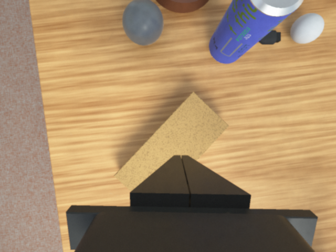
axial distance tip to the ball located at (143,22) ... 9.6cm
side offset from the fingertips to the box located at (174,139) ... Left: 0.4cm
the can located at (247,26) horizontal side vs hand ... Right
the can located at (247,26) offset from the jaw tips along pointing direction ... 4.5cm
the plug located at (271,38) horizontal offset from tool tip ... Right: 14.2cm
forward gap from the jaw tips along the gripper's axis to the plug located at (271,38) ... 14.5cm
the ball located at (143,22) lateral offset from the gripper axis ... Left: 4.4cm
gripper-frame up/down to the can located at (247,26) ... Up: 12.4cm
